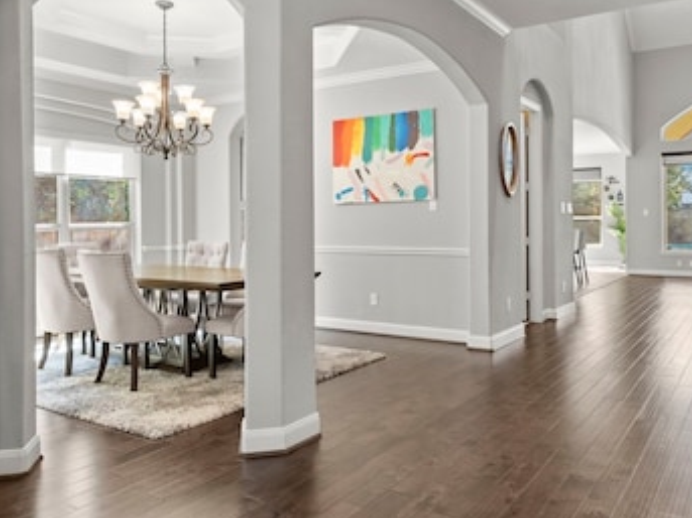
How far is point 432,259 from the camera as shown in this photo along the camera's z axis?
18.5 ft

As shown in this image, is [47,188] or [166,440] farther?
[47,188]

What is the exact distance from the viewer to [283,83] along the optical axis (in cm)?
292

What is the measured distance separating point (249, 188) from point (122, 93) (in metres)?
4.79

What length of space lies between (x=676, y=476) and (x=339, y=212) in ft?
13.4

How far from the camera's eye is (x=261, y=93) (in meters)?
2.92

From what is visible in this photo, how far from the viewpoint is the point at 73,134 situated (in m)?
6.44

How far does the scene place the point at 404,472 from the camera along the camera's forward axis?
2756 mm

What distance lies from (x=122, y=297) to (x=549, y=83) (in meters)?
5.03

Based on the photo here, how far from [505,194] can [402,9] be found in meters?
2.15

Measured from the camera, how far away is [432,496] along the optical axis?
99.2 inches

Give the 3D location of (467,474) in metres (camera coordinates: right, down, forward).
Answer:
(0.53, 0.94, 2.72)

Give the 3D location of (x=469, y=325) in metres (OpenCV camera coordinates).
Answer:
(1.10, 0.58, 5.44)

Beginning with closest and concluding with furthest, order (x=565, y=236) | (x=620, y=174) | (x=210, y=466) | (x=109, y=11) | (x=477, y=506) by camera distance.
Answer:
(x=477, y=506), (x=210, y=466), (x=109, y=11), (x=565, y=236), (x=620, y=174)

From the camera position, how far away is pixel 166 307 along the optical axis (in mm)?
5360

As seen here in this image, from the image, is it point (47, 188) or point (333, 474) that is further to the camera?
point (47, 188)

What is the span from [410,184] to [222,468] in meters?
3.51

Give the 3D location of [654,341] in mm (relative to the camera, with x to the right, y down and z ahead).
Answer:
(2780, 734, 5440)

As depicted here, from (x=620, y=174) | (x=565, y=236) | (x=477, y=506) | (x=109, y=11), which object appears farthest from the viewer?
(x=620, y=174)

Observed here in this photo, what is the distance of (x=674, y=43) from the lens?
36.6 ft

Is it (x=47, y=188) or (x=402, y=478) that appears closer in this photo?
(x=402, y=478)

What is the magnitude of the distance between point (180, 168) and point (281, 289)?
4.91 metres

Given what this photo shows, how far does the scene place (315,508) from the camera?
8.02 feet
